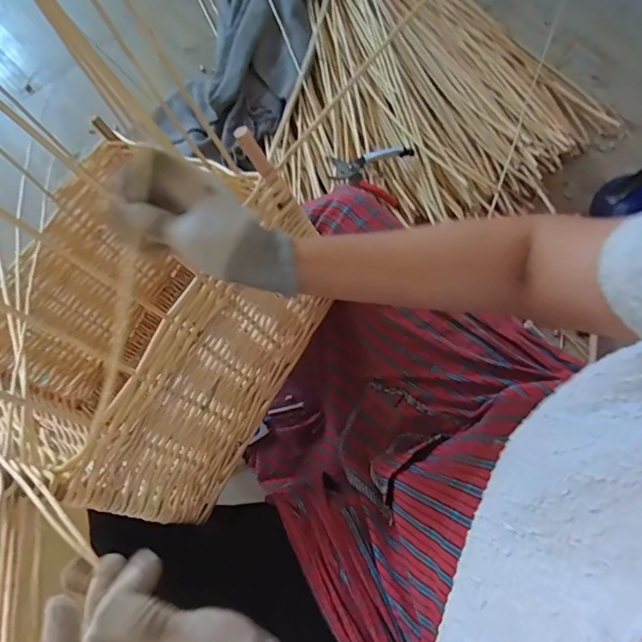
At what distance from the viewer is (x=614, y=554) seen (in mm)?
208

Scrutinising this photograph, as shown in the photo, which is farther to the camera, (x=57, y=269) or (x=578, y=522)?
(x=57, y=269)

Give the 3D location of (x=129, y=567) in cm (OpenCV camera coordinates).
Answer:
(-12.8, 16.5, 30.2)

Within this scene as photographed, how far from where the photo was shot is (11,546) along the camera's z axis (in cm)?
35.0

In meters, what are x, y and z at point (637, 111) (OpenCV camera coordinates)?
(0.801, -0.529, 1.147)

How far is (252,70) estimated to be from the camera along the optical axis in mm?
1002

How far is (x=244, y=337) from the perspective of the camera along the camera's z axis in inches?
21.14

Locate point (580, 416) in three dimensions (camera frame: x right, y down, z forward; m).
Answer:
(0.145, 0.054, 0.254)

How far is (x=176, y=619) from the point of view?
0.963 ft

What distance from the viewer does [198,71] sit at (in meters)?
1.103

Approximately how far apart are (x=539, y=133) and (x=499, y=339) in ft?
2.278

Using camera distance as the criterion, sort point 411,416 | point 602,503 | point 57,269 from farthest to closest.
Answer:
point 57,269 → point 411,416 → point 602,503

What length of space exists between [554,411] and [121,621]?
0.960 ft

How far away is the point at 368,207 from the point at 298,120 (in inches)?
20.97

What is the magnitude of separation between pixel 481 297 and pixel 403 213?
614 millimetres

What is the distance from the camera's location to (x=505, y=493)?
26.7 centimetres

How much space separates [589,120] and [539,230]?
90.7cm

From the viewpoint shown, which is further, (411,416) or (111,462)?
(411,416)

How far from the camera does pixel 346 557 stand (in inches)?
19.14

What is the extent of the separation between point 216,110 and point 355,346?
2.230ft

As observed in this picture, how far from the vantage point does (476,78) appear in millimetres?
1049

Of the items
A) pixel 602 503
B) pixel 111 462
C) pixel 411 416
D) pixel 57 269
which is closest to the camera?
pixel 602 503

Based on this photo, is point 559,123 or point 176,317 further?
point 559,123
